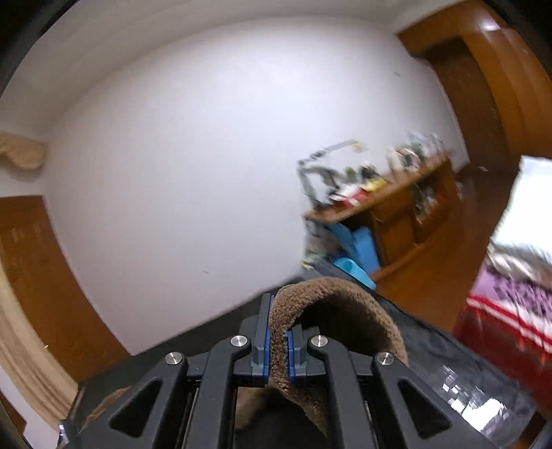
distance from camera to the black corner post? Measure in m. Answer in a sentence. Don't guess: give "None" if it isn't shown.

None

